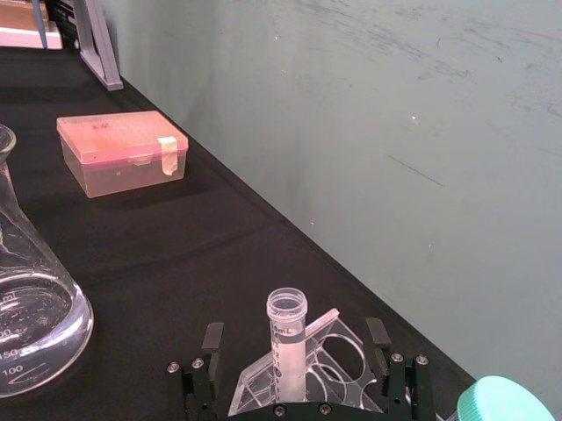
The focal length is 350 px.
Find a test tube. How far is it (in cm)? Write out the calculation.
Location: (287, 304)
Edges: (271, 344), (305, 344)
Apparent size = 305 - 271 = 34 px
Physical size ≈ 1.6 cm
Distance = focal length * physical size / apparent size = 350 * 1.6 / 34 = 16.5 cm
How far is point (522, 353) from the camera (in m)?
0.600
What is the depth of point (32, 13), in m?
1.381
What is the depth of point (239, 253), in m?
0.350
